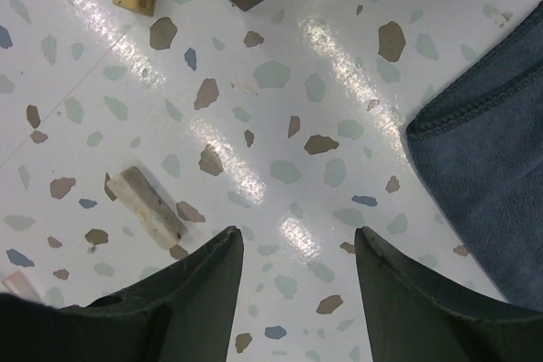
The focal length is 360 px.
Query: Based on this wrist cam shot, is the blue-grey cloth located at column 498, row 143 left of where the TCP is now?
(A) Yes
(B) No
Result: (B) No
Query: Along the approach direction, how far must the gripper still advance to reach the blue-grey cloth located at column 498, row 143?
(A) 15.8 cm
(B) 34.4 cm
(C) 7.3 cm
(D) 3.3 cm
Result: (C) 7.3 cm
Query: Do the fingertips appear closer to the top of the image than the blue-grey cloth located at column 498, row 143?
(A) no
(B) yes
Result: (A) no
